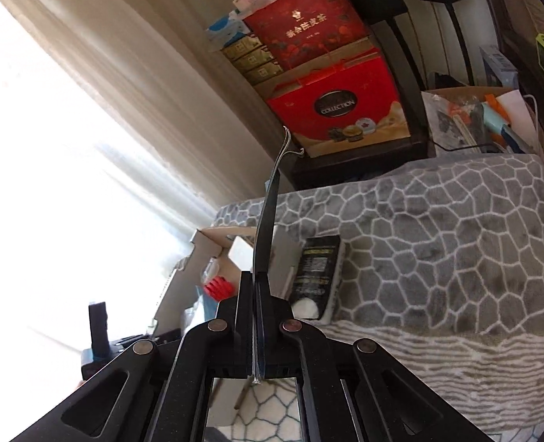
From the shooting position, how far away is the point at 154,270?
0.602 metres

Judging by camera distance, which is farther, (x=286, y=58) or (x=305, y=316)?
(x=286, y=58)

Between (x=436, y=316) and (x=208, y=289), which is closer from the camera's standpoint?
(x=436, y=316)

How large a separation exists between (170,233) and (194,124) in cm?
29.3

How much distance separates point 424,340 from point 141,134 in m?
0.521

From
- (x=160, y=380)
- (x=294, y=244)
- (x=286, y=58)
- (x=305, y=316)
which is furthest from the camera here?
(x=286, y=58)

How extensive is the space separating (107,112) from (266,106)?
1.620 feet

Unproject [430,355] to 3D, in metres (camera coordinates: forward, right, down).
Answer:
(0.155, 0.146, 0.121)

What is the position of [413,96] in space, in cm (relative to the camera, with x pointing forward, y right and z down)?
(65.9, 51.6, -43.2)

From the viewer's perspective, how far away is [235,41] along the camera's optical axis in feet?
1.804

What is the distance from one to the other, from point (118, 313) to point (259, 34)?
2.816ft

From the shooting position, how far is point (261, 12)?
1.469 ft

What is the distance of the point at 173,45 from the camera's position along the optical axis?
406 millimetres

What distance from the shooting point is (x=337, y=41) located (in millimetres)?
465

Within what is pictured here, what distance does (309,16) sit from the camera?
423mm

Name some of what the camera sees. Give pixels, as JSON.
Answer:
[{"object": "thin dark flat packet", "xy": [265, 224]}]

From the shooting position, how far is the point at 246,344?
7.6 cm

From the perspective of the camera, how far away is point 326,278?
247 millimetres
